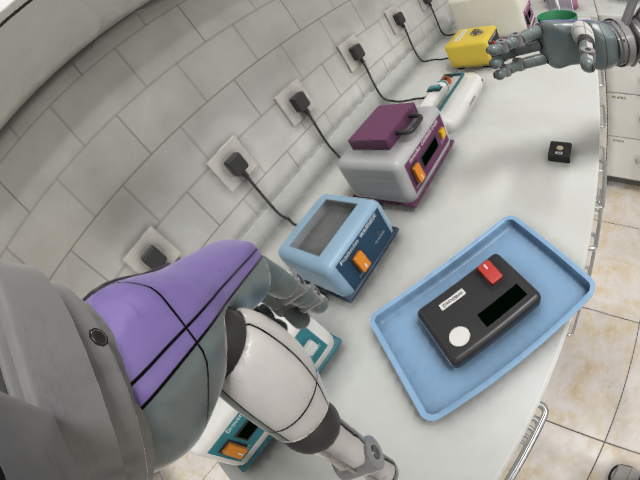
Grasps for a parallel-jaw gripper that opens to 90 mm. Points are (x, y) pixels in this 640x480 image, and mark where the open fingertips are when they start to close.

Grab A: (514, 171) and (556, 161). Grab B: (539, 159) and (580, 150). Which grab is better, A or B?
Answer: B

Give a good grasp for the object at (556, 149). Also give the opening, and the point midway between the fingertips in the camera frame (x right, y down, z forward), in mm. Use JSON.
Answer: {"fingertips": [[544, 152], [577, 156]], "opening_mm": 61, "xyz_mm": [396, -141, 415]}

